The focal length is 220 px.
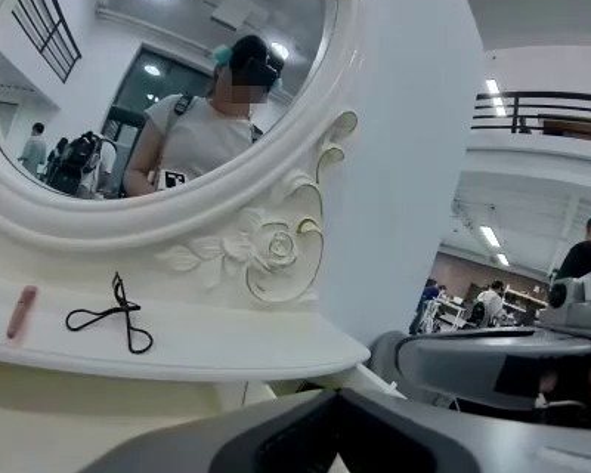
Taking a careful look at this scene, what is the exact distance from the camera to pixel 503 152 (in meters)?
2.05

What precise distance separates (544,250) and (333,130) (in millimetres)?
4537

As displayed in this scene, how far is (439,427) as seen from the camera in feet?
0.15

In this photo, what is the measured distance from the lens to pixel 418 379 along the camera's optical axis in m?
0.08

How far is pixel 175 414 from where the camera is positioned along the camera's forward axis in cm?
18.1

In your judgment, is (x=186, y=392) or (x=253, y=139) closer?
(x=186, y=392)

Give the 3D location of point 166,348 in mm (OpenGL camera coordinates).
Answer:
(-115, -90, -169)

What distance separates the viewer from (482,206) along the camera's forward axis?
3.01 m

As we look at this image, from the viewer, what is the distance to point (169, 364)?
0.494 feet

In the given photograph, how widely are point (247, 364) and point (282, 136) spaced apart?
256mm

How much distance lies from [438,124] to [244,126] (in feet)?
1.74

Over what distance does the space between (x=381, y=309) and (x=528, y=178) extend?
2917 millimetres

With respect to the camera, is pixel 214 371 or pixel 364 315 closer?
pixel 214 371

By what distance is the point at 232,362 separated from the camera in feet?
0.58

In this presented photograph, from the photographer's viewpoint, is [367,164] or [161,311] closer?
[161,311]

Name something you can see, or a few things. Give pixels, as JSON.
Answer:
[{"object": "curler", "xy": [123, 308]}, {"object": "stick", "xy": [21, 312]}]

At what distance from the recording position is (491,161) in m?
2.17

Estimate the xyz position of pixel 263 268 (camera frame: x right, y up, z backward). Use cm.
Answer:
(-4.1, -4.0, -28.5)
